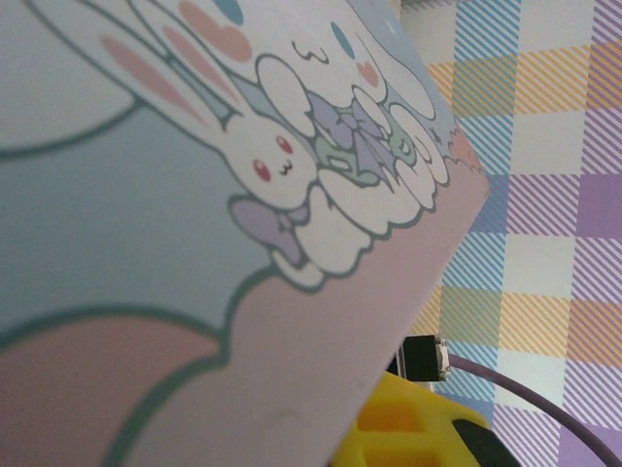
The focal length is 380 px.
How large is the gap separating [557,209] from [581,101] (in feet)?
0.497

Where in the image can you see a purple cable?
(525, 390)

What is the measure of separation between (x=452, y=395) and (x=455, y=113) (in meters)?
0.449

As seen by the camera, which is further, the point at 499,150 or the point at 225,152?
the point at 499,150

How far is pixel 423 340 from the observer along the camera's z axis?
0.196 meters

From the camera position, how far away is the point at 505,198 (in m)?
0.569

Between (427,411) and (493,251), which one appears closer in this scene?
(427,411)

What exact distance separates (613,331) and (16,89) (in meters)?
0.675

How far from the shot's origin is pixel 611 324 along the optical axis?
0.518 metres

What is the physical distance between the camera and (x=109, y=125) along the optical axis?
0.140ft

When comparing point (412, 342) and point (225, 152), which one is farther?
point (412, 342)

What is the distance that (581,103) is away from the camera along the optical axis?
52.4cm

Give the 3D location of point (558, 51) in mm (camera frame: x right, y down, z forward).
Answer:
(357, -259, 533)

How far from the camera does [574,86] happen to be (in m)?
0.527

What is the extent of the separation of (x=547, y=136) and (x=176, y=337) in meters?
0.638

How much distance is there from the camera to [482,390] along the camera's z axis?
23.25 inches

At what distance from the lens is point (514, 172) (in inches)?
22.14

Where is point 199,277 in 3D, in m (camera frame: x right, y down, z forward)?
(-0.011, 0.004, 0.040)
